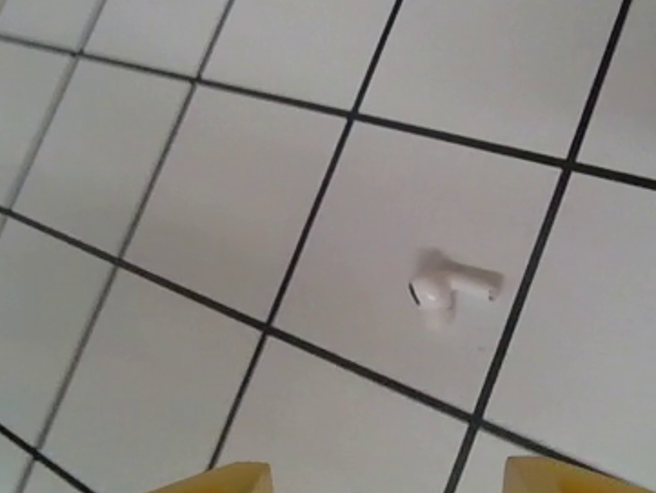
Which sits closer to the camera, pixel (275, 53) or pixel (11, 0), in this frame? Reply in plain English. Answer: Pixel (275, 53), it seems.
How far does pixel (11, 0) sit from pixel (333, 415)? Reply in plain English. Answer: About 14.4 inches.
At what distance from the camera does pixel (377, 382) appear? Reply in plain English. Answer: Pixel (377, 382) sits about 10.9 inches away.
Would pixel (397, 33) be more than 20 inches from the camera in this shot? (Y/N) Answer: N
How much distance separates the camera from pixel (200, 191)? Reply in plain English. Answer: Maybe 13.8 inches.
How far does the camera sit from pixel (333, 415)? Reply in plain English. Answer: 11.2 inches.
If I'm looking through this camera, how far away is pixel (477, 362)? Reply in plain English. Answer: Its depth is about 10.2 inches.
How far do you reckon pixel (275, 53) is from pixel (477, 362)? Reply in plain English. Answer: Estimated: 7.2 inches.
